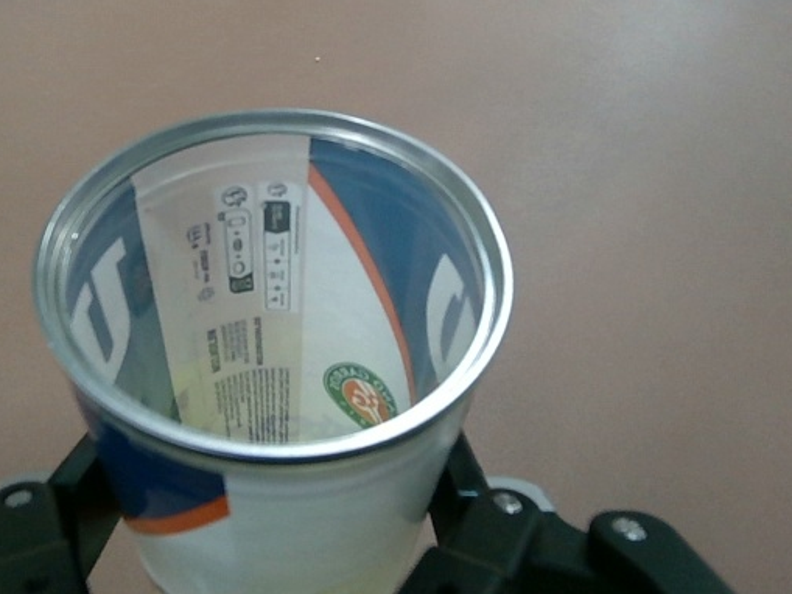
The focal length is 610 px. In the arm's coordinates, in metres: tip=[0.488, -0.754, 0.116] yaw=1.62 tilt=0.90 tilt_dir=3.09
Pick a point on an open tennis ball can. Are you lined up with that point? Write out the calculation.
Open tennis ball can: at (277, 317)
Spot straight below the gripper: (260, 583)
Offset right in the picture ≈ -0.004 m
Offset up in the picture ≈ 0.021 m
Picture right, in the arm's axes = (cos(yaw), sin(yaw)) = (cos(1.62), sin(1.62)) = (-0.049, 0.999)
Picture up, in the arm's axes = (-sin(yaw), cos(yaw)) = (-0.999, -0.049)
Move = offset right × picture right + offset up × picture up = -0.004 × (-0.049, 0.999) + 0.021 × (-0.999, -0.049) = (-0.021, -0.005) m
Target = tip + move = (0.488, -0.754) + (-0.021, -0.005) = (0.467, -0.759) m
Distance to move = √((-0.021)² + (-0.005)²) = 0.022 m
Lined up (within 0.02 m)? 0.022 ≥ 0.02, so no
